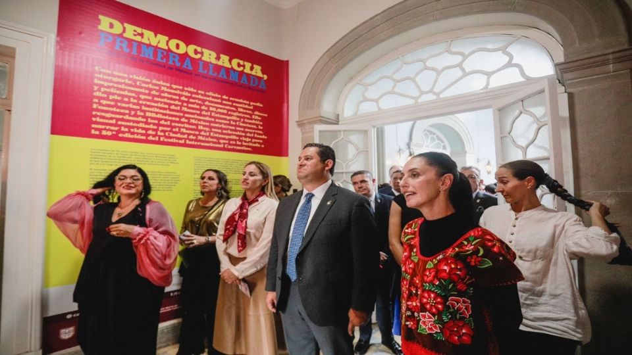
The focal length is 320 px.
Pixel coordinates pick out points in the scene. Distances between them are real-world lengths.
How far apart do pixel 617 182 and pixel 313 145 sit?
7.08ft

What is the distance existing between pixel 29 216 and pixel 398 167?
12.0 ft

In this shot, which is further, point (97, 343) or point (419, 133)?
point (419, 133)

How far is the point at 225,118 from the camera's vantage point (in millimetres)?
3750

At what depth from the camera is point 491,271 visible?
105cm

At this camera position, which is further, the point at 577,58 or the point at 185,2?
the point at 185,2

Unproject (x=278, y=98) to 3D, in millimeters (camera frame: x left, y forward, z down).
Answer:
(515, 4406, -1098)

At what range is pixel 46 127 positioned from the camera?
8.41 ft

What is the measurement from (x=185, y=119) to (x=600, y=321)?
3.94 m

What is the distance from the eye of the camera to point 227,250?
2.50 m

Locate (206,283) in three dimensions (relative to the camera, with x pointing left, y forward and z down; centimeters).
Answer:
(98, 284, 95)

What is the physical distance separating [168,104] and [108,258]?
5.46 ft

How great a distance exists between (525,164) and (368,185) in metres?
1.52

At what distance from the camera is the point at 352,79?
14.5 feet

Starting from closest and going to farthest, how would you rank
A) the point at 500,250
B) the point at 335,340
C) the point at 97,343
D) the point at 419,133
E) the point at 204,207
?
the point at 500,250, the point at 335,340, the point at 97,343, the point at 204,207, the point at 419,133

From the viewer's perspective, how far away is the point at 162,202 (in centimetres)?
316

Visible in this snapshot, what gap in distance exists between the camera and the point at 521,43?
3227mm

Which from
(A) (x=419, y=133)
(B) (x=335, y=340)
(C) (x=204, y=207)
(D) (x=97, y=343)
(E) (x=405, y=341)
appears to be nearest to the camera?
(E) (x=405, y=341)

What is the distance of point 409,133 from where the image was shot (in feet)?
27.1

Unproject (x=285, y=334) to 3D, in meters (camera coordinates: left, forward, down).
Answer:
(0.19, 1.93, 0.95)

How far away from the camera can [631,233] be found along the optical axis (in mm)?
2166

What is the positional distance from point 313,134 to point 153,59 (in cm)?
199

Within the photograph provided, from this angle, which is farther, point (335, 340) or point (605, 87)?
point (605, 87)
